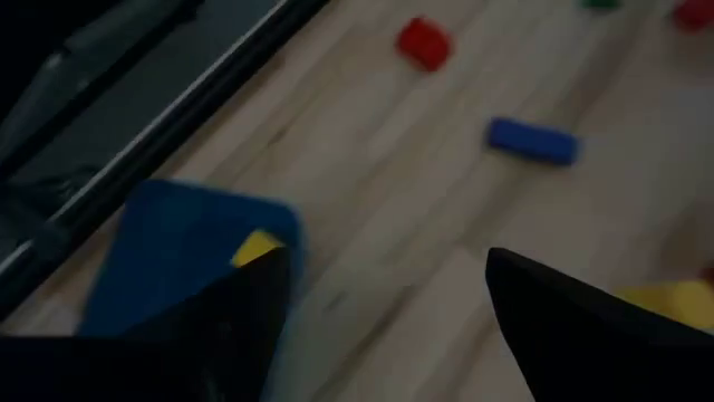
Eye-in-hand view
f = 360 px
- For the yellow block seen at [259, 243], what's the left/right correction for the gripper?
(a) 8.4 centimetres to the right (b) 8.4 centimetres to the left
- (b) 8.4 centimetres to the left
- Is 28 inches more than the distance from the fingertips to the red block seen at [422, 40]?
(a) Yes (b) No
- (a) Yes
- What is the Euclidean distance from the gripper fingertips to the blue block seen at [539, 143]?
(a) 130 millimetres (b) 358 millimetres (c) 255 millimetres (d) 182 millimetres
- (c) 255 millimetres
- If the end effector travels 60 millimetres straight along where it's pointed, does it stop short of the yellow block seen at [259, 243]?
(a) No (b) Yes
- (b) Yes
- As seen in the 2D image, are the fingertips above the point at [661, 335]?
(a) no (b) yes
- (b) yes
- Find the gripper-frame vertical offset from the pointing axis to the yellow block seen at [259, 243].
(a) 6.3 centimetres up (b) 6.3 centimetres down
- (b) 6.3 centimetres down
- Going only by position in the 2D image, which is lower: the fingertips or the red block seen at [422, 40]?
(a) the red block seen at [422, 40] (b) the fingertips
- (b) the fingertips
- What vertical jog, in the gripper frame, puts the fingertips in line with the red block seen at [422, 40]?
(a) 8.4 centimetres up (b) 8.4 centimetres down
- (a) 8.4 centimetres up
